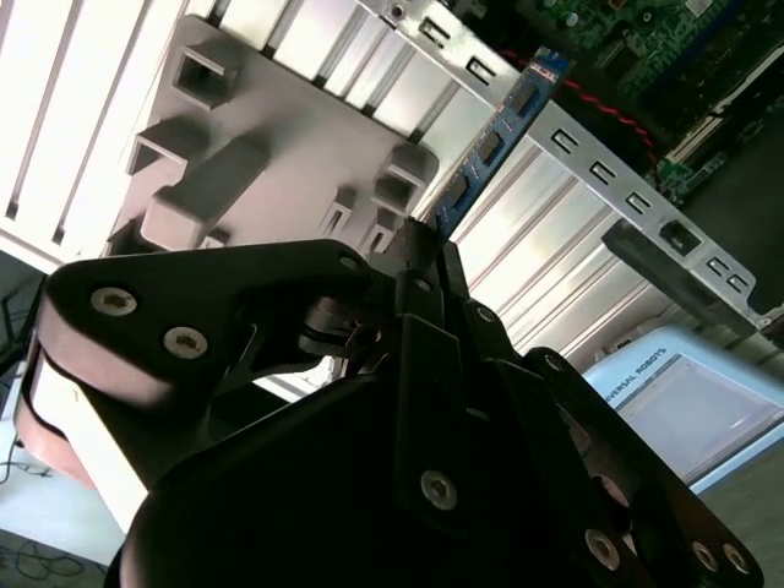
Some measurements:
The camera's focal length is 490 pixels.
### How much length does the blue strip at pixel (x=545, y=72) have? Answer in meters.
0.062 m

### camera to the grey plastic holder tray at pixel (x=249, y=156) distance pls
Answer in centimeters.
35.2 cm

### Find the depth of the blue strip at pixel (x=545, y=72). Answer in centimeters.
13.9 cm

